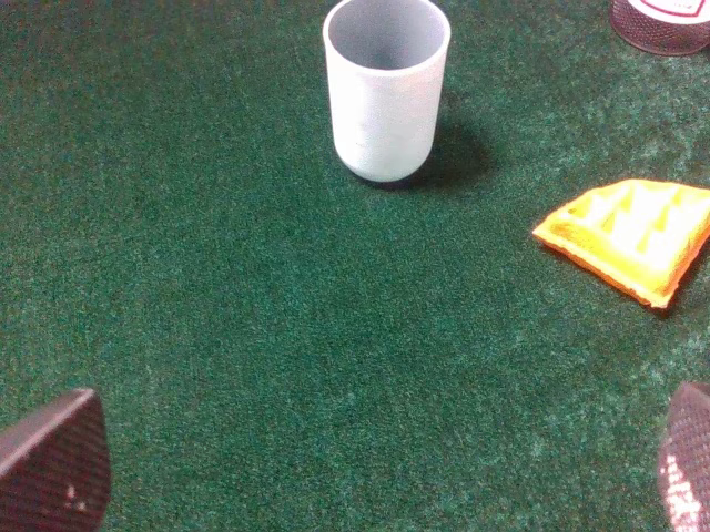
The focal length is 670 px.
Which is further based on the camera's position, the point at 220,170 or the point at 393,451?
the point at 220,170

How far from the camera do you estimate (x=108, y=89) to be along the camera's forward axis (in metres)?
0.514

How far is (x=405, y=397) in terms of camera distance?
0.382 metres

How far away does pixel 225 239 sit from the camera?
440 mm

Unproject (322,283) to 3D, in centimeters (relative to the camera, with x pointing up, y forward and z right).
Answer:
(-1.3, 42.2, -2.0)

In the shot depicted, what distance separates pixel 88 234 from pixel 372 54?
0.718 ft

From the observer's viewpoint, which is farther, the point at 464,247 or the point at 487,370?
the point at 464,247

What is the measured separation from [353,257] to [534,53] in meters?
0.235

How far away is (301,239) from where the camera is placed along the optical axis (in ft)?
1.442

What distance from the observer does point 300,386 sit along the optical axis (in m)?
0.386

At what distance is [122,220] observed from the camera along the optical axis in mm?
449

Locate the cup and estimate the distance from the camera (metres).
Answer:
(387, 90), 0.382 metres

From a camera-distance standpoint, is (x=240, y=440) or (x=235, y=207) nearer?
(x=240, y=440)

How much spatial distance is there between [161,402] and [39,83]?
0.939 ft

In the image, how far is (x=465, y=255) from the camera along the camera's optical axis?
17.02 inches

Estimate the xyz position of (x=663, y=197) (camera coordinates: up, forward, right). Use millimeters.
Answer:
(39, 409, 186)

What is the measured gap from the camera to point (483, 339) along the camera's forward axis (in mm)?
401

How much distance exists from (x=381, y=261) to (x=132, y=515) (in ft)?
0.663
